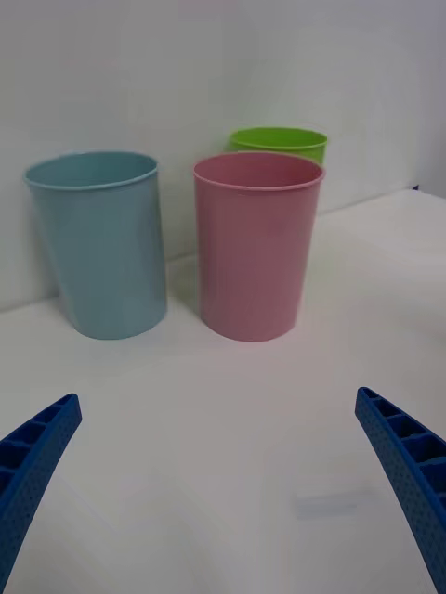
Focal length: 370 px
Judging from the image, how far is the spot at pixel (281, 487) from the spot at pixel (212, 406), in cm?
approximately 12.0 cm

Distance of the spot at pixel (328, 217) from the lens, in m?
approximately 0.883 m

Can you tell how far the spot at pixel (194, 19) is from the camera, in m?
approximately 0.528 m

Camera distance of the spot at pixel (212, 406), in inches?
approximately 16.9 in

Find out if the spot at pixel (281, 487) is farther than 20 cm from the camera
yes

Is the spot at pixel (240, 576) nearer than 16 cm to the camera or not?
no

